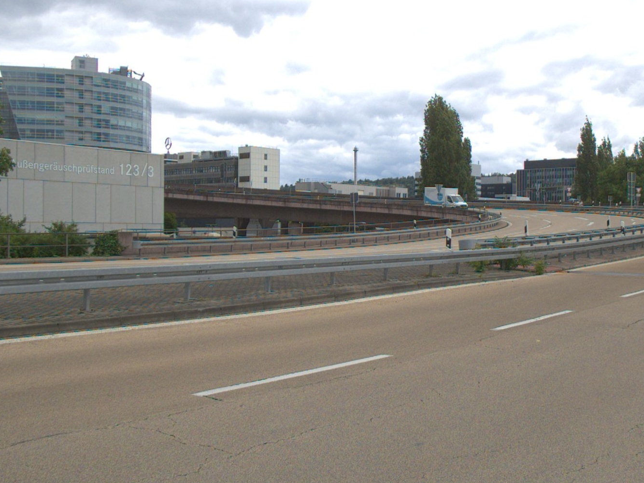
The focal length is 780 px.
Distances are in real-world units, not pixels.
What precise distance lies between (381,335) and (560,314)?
413 cm

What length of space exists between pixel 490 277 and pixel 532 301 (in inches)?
198

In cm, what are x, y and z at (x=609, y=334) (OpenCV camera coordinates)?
(422, 130, 1123)

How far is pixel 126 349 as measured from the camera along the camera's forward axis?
9473 millimetres

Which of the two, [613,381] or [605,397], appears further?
[613,381]

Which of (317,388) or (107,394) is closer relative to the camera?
(107,394)

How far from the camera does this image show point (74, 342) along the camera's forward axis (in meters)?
10.0

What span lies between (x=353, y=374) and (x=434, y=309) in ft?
19.9

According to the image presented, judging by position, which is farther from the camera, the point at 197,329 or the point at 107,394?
the point at 197,329

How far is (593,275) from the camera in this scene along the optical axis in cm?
2178

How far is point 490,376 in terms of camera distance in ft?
26.5

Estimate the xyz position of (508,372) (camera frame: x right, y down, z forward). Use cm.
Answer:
(201, 134, 834)

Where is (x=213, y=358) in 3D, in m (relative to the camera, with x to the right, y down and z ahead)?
(-1.22, 1.26, 8.98)

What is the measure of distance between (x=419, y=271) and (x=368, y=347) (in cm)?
1121

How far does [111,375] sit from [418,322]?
578 centimetres

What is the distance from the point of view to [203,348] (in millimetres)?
9676

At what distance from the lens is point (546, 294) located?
655 inches

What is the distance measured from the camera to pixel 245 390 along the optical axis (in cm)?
726

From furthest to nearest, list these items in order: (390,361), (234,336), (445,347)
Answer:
(234,336) → (445,347) → (390,361)

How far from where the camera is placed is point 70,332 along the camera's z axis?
35.5ft

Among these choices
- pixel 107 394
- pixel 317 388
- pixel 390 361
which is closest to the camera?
pixel 107 394

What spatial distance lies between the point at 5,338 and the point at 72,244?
26276 mm

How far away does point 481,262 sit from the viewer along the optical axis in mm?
22194
